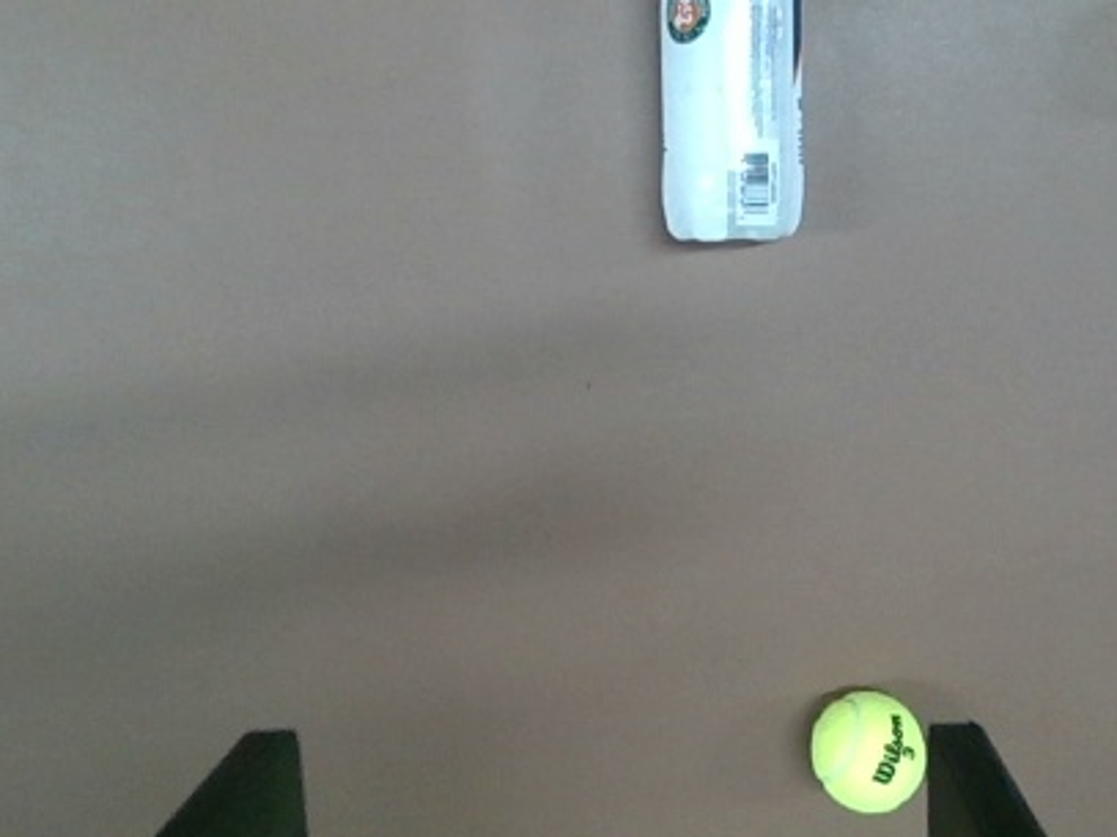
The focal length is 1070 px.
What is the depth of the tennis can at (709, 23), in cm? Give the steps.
Physical size ≈ 7.2 cm
Edge pixels: (660, 23), (802, 23)
Size in pixels = 802 − 660 = 142 px
Depth = focal length × physical size ÷ size in pixels = 1070 × 7.2 ÷ 142 = 54.3 cm
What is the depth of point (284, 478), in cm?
64.3
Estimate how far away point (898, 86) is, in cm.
60.1
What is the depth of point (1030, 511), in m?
0.646
